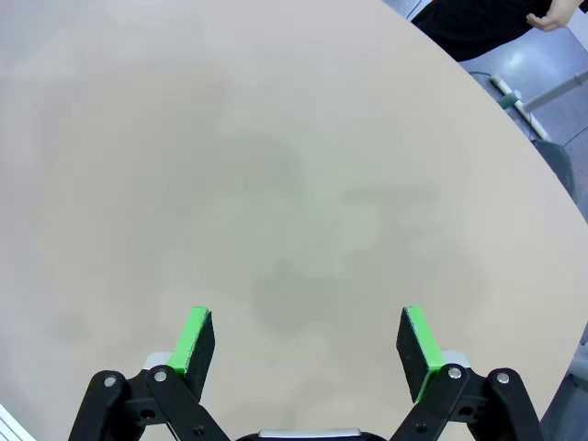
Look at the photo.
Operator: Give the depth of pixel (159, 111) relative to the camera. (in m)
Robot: 0.260
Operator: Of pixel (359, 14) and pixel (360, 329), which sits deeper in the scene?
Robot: pixel (359, 14)
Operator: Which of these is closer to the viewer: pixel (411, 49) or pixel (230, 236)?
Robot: pixel (230, 236)
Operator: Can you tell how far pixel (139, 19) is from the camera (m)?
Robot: 0.266
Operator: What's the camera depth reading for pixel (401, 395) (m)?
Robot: 0.265
